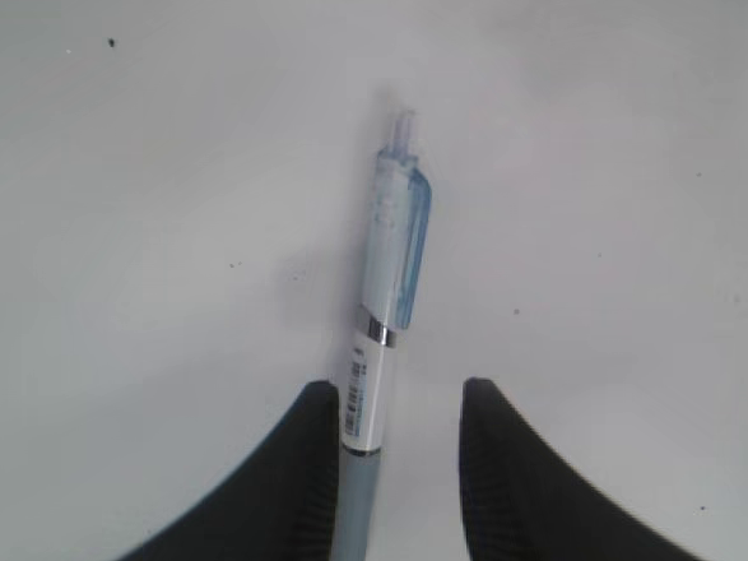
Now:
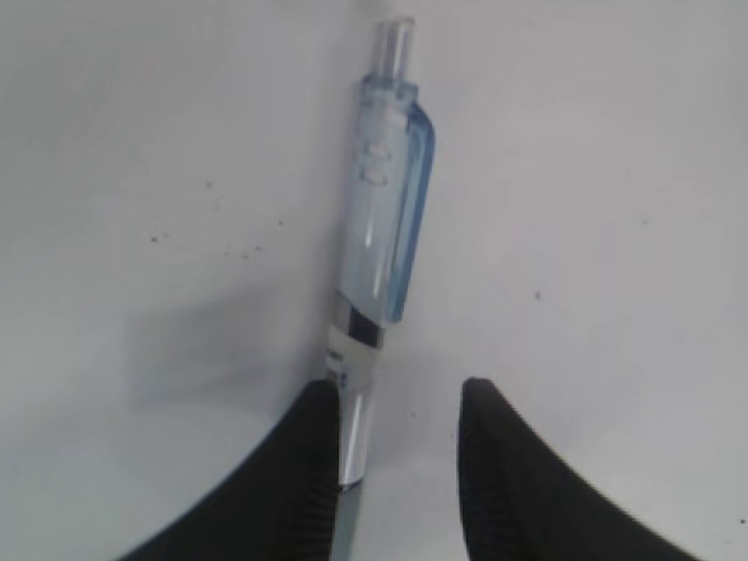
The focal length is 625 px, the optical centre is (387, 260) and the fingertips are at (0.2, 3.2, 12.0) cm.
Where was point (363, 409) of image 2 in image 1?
[380, 392]
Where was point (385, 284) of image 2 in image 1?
[395, 302]
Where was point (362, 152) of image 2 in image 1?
[376, 203]
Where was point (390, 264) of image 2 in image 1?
[399, 286]
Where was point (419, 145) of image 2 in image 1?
[419, 197]
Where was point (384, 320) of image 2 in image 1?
[394, 327]
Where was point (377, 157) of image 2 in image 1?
[387, 206]
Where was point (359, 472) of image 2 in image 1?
[378, 442]
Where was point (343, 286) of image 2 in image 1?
[364, 300]
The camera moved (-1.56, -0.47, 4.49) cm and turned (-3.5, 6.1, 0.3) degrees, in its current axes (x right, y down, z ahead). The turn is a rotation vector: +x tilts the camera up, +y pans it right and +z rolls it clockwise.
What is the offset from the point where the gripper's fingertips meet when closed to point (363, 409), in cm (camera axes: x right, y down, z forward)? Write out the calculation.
In image 1: (380, 392)
Lens distortion: small
Corrected for the turn = (380, 392) rotated by (3.5, -6.1, -0.3) degrees = (314, 354)
Disparity in y = 354 - 409 = -55 px
Pixels from centre = 354 - 260 = 94 px
Depth = (focal length × move down - pixels from centre × move ahead) / disparity = (625 × (-0.47) - 94 × 4.49) / (-55) = (-293.75 - 422.06) / (-55) = -715.81 / (-55) = 13.0 cm
Right of the camera = (x - centre x) × depth / focal length = (363 - 387) × 13.0 / 625 = -0.5 cm
Down from the camera = (y - centre y) × depth / focal length = (409 - 260) × 13.0 / 625 = 3.1 cm
Offset = (right, down, depth) - fingertips = (-0.5, 3.1, 13.0) - (0.2, 3.2, 12.0) = (-0.7, -0.1, 1.0) cm
If I closed now, would that point be between the fingertips? maybe
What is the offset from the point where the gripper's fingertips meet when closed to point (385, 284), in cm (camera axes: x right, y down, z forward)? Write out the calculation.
In image 1: (395, 302)
Lens distortion: small
Corrected for the turn = (395, 302) rotated by (3.5, -6.1, -0.3) degrees = (328, 264)
Disparity in x = 328 - 385 = -57 px
Pixels from centre = 328 - 387 = -59 px
Depth = (focal length × move right - pixels from centre × move ahead) / disparity = (625 × (-1.56) - (-59) × 4.49) / (-57) = (-975 - (-264.91)) / (-57) = -710.09 / (-57) = 12.5 cm
Right of the camera = (x - centre x) × depth / focal length = (385 - 387) × 12.5 / 625 = 0.0 cm
Down from the camera = (y - centre y) × depth / focal length = (284 - 260) × 12.5 / 625 = 0.5 cm
Offset = (right, down, depth) - fingertips = (0.0, 0.5, 12.5) - (0.2, 3.2, 12.0) = (-0.2, -2.7, 0.5) cm
If I closed now, would that point be between the fingertips? no
